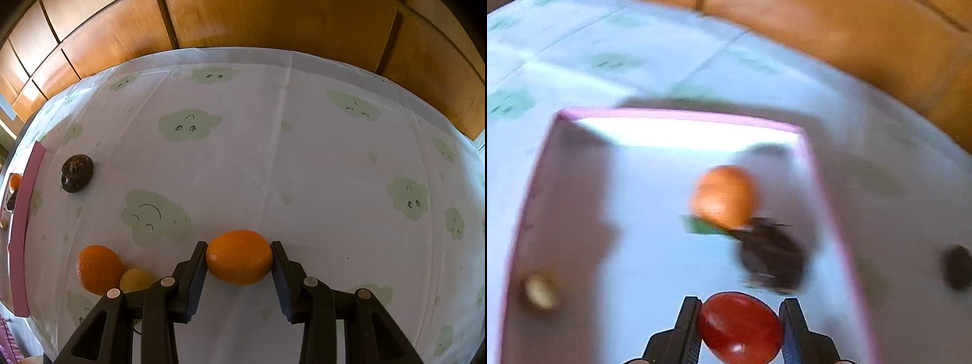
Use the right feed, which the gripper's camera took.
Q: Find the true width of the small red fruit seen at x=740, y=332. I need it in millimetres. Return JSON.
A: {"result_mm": 30}
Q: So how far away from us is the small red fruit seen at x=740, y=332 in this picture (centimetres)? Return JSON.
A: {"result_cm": 9.8}
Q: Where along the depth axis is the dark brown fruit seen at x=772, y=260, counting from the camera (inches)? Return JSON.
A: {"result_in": 6.7}
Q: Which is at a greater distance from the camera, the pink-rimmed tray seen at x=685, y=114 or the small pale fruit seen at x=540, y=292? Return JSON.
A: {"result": "pink-rimmed tray"}
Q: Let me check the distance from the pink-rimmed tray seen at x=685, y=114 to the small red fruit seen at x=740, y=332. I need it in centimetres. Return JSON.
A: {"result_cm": 17.6}
